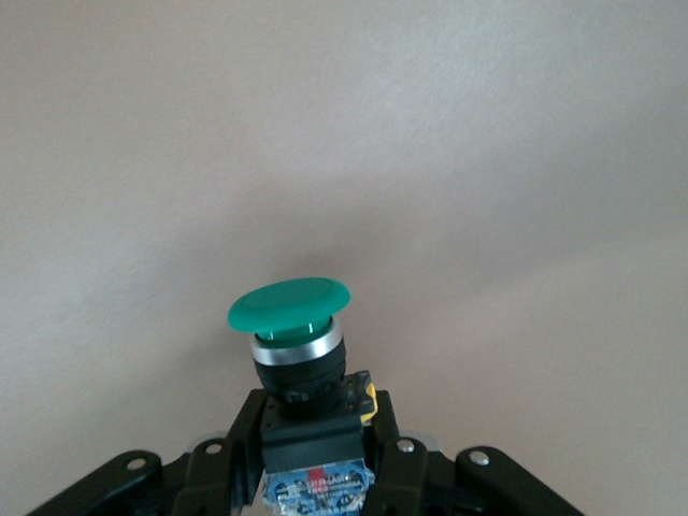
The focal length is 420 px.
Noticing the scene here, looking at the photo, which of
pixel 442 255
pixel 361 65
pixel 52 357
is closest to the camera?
pixel 361 65

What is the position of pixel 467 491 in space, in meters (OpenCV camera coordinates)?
(0.030, 0.058, 0.102)

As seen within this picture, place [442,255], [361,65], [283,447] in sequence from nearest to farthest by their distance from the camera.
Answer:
[283,447]
[361,65]
[442,255]

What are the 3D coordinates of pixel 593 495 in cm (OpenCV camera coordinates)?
(18.2, 17.4, 30.4)

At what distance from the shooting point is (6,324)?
0.941 feet

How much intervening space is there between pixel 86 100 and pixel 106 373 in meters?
0.183

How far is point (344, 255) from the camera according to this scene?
26.8cm

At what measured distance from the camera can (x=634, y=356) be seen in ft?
0.913

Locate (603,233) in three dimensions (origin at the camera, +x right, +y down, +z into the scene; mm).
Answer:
(162, -16, 260)

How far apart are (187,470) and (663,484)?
0.350m

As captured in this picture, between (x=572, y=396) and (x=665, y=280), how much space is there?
98mm

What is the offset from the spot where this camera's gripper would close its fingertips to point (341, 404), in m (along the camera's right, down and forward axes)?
(0.009, -0.012, -0.028)

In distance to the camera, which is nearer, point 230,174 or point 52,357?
point 230,174

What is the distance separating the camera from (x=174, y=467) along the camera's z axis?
0.117m

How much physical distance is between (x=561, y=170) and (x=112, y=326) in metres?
0.311

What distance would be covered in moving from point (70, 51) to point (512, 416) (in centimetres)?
36.9

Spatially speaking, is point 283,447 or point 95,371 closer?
point 283,447

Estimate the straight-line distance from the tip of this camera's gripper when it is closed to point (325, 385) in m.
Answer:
0.038

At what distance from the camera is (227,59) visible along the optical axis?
0.243 meters

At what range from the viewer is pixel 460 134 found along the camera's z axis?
249mm

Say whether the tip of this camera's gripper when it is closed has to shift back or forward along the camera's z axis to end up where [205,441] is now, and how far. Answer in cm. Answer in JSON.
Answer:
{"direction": "back", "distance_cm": 4.5}

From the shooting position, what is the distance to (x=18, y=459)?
31.1cm

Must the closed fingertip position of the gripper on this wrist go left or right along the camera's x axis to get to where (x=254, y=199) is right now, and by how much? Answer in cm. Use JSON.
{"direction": "left", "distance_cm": 4.7}

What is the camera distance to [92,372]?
29.3 cm

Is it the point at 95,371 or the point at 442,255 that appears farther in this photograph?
the point at 95,371

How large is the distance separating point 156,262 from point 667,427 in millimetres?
369

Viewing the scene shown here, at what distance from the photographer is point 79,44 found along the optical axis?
0.244 meters
